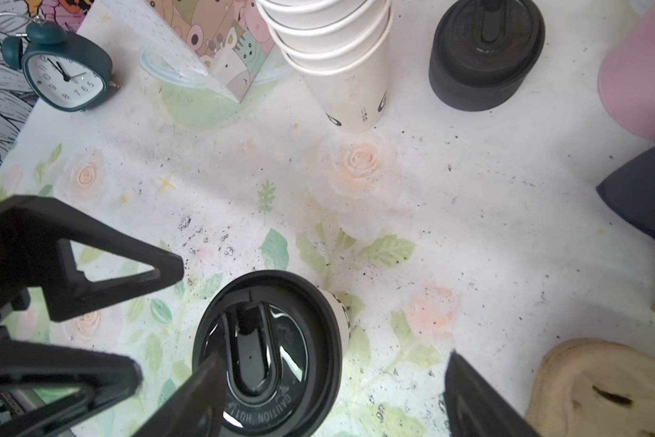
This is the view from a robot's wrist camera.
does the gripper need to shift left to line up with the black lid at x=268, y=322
yes
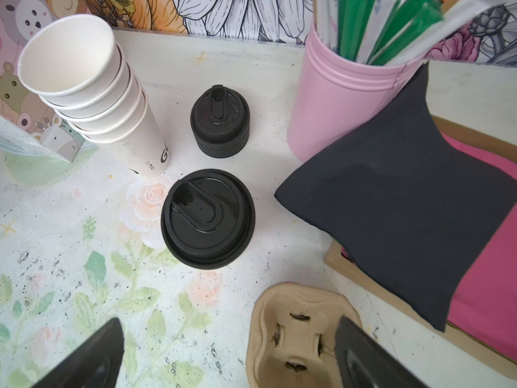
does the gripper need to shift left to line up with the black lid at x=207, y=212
yes
